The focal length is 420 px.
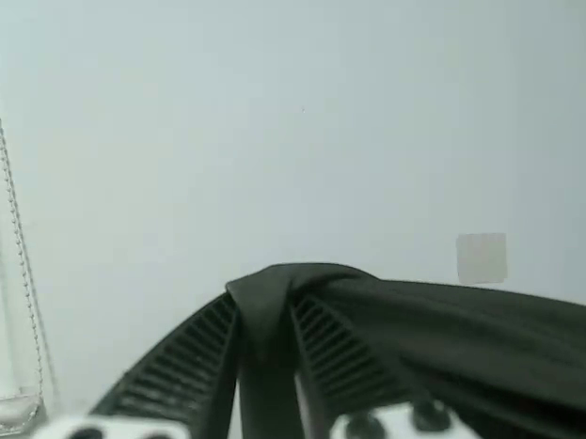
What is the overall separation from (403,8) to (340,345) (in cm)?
52.3

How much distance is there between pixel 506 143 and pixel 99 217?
50.0cm

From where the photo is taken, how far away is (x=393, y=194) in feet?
1.690

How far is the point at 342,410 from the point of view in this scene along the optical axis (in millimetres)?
84

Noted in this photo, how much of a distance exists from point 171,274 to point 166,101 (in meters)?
0.208

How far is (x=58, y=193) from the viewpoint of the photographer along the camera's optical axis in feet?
1.679

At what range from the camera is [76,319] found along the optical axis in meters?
0.506

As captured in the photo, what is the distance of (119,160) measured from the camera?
513 mm

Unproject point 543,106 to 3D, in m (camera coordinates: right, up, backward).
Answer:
(0.304, 0.137, -0.518)

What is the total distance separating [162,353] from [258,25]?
497 mm

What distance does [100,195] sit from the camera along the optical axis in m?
0.512

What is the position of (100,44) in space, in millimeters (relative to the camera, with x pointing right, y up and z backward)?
(-233, 211, -514)

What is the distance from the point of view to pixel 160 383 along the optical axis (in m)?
0.089

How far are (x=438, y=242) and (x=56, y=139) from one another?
477mm

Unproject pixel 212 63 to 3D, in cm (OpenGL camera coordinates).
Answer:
(-9.8, 18.9, -51.5)

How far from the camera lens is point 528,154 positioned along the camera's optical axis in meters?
0.518

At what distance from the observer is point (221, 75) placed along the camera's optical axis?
51.5 cm

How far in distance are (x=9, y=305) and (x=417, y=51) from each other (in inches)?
22.76
